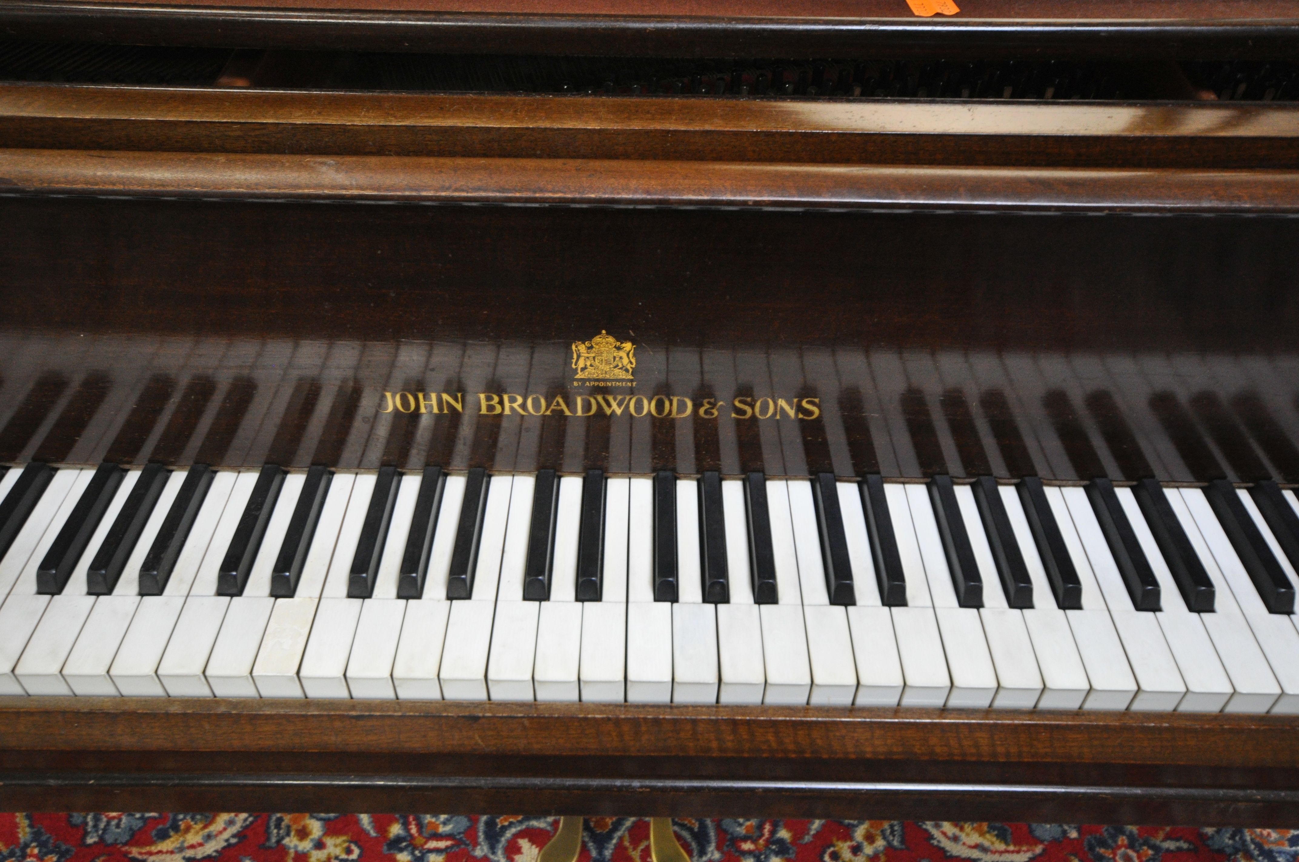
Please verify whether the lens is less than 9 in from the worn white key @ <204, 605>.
No.
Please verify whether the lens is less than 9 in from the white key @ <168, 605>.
No.
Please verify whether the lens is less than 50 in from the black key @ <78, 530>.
Yes.
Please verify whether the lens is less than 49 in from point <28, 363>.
Yes.
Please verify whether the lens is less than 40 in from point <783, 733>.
Yes.
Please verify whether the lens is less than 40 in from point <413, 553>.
Yes.
